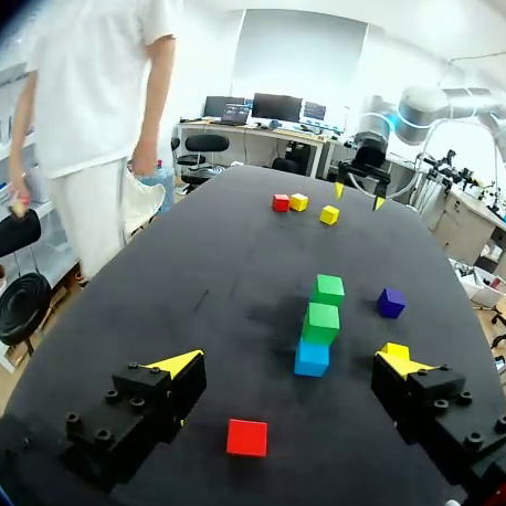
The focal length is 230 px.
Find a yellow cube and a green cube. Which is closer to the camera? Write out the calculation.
Yellow cube: at (297, 201), depth ≈ 52.6 cm
Green cube: at (319, 330), depth ≈ 21.8 cm
Comparison: 21.8 < 52.6
Answer: green cube
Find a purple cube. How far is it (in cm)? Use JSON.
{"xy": [391, 303], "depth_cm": 30.5}
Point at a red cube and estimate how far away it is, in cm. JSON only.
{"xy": [246, 435], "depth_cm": 14.9}
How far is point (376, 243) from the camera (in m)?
0.489
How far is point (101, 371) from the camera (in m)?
0.174
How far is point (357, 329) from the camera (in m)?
0.296
